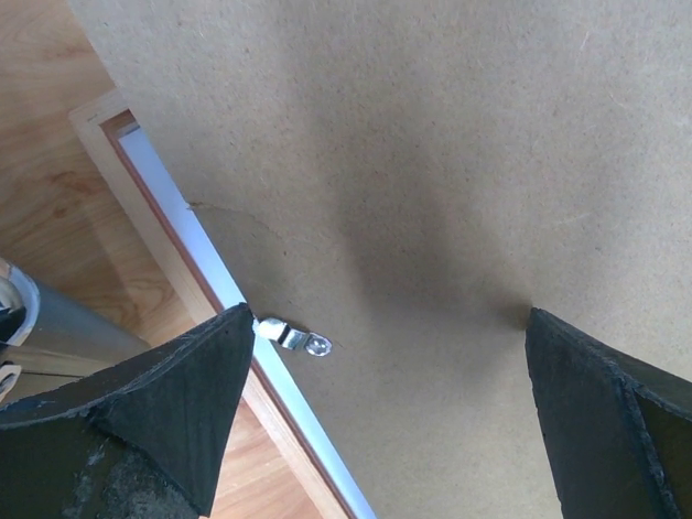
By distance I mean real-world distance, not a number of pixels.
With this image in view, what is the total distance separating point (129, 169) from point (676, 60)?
0.969ft

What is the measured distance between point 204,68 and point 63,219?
238 millimetres

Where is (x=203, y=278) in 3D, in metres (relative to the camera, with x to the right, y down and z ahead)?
(-0.092, 0.012, 0.320)

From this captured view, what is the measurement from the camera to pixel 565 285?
0.14 metres

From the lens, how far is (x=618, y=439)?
0.278 ft

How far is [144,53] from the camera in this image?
124 mm

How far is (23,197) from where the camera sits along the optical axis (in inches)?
12.37

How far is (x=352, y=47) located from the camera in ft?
0.40

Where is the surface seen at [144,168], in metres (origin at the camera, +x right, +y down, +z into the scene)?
(-0.126, -0.058, 0.313)

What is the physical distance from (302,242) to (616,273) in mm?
97

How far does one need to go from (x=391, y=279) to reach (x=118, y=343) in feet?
0.39

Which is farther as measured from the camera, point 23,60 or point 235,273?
point 23,60

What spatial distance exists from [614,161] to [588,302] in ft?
0.15

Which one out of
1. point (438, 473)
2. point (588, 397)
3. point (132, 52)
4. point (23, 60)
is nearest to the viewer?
point (588, 397)

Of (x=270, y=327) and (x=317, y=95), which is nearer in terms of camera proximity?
(x=317, y=95)

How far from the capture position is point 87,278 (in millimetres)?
320

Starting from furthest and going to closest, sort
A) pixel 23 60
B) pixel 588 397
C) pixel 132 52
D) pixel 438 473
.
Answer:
pixel 23 60 → pixel 438 473 → pixel 132 52 → pixel 588 397

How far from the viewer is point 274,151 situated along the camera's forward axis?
0.435ft

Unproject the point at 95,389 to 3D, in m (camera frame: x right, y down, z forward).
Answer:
(-0.043, 0.023, 0.087)

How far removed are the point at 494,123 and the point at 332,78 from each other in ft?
0.15

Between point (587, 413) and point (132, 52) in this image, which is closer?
point (587, 413)

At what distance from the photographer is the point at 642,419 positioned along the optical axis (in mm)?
76

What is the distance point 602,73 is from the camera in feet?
0.40
